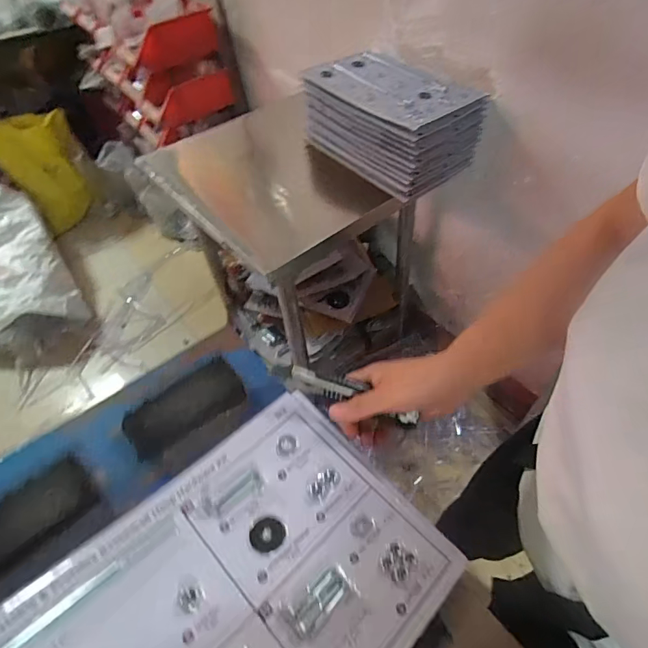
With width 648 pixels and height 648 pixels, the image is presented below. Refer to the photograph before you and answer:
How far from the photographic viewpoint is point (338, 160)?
1.159 m

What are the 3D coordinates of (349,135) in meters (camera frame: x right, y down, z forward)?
(0.069, -0.476, 1.088)

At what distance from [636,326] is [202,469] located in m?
0.391

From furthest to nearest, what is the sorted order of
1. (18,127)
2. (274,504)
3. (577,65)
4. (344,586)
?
(18,127) → (577,65) → (274,504) → (344,586)

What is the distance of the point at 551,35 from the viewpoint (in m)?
0.842

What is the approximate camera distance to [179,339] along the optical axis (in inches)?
76.43

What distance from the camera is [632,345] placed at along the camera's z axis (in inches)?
9.33

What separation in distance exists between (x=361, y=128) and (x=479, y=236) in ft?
1.740

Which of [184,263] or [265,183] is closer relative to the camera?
[265,183]

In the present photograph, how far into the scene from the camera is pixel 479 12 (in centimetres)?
102.3

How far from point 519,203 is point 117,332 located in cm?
167.9

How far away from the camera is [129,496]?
0.494m

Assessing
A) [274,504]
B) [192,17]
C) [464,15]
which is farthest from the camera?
[192,17]

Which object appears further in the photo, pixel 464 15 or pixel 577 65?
pixel 464 15

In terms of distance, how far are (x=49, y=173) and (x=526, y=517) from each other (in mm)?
2667

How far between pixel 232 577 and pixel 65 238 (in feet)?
8.756

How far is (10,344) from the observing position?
195.8cm

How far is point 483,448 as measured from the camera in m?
1.462

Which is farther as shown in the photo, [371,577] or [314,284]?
[314,284]

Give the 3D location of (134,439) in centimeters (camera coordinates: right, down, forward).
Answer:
(-21.1, 12.9, 51.4)

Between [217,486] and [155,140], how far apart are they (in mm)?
2171

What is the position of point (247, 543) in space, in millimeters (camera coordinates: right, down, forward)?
(-67, 197, 408)

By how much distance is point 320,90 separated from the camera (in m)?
1.104
